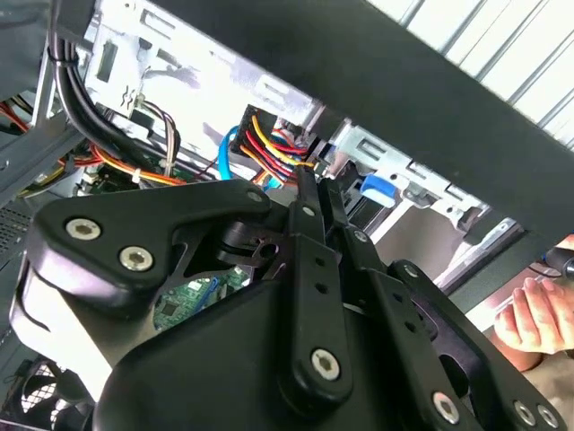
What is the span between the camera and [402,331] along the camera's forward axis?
0.082 meters

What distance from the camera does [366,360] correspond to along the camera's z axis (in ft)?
0.262

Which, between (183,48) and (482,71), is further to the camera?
(482,71)

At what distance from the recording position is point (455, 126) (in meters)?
0.135

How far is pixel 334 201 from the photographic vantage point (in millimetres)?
148

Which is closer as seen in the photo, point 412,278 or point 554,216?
point 412,278

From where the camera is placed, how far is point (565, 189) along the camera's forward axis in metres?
0.150

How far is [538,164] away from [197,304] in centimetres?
37.4

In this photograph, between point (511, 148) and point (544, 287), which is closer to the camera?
point (511, 148)

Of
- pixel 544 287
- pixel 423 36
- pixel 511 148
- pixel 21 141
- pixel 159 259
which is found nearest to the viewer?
pixel 159 259

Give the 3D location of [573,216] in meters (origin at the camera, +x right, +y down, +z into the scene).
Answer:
(0.129, 0.002, 0.157)

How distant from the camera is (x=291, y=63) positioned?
124 mm

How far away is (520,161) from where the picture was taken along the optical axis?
14.3 centimetres

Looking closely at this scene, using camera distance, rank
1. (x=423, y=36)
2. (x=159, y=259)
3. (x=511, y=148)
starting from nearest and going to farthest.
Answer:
(x=159, y=259), (x=511, y=148), (x=423, y=36)

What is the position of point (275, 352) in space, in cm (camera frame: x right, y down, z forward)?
(-0.2, 2.7, 7.0)

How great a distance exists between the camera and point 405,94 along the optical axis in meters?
0.129

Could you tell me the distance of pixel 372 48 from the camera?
12.0 centimetres

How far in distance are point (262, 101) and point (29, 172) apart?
167 millimetres

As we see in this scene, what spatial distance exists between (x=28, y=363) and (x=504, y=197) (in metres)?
0.427

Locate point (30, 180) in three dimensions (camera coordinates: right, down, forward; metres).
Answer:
(-0.154, -0.020, 0.212)

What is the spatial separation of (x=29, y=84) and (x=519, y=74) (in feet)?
1.285

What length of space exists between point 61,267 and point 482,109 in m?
0.141

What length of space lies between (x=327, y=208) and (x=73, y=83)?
13.5 cm
